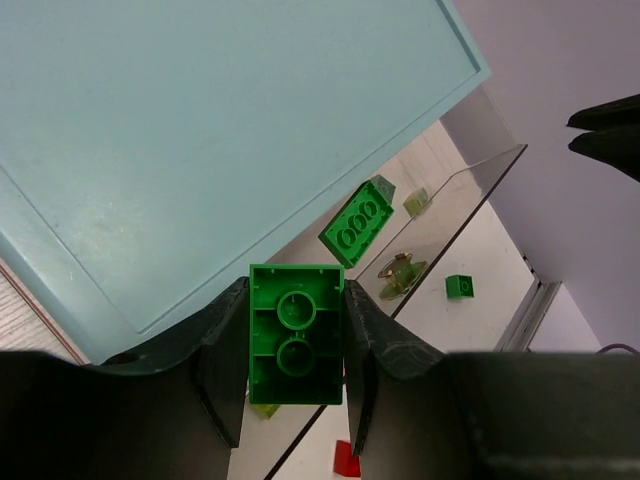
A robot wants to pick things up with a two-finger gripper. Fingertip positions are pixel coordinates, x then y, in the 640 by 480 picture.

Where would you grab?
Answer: [[420, 203], [453, 253]]

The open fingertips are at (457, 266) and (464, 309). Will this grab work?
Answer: Yes

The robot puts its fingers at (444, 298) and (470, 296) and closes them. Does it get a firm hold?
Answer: Yes

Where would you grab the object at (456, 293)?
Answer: [[451, 271], [457, 304]]

